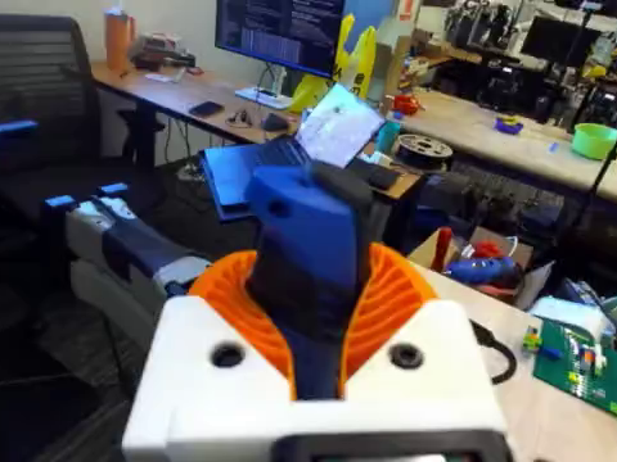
(1) Between the spot at pixel column 98, row 394 and the spot at pixel column 269, row 82, what's closest to the camera?
Solution: It's the spot at pixel column 98, row 394.
(2) Taking the spot at pixel column 67, row 98 as the closer one, how much farther is the spot at pixel column 584, row 63?
Solution: The gap is 2.89m.
(3) Estimate depth: the spot at pixel column 606, row 194.
Solution: Maybe 1.87m.
(4) So how far away from us is the spot at pixel column 552, row 35 in this picture?
Solution: Somewhere near 4.76m.
(5) Range to the spot at pixel column 558, row 356?
Solution: 0.73m or so.
